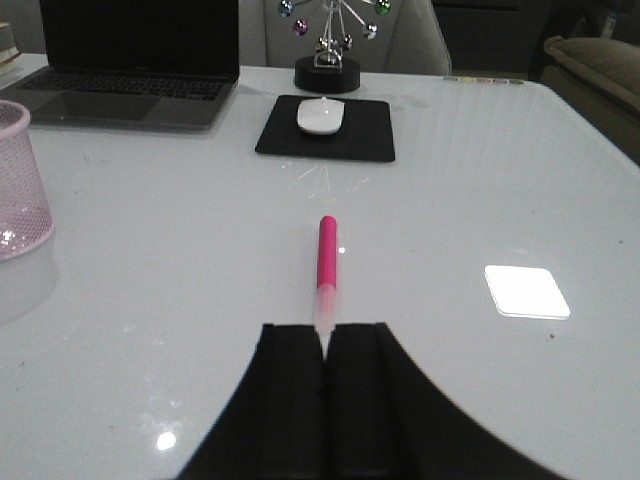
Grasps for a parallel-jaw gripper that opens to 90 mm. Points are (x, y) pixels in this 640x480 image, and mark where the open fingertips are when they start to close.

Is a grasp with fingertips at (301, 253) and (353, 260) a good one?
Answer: Yes

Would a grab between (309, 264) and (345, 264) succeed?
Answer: Yes

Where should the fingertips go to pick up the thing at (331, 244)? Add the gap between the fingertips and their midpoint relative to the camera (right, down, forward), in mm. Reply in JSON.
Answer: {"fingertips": [[305, 258], [349, 261]], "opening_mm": 36, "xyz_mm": [9, 26, 402]}

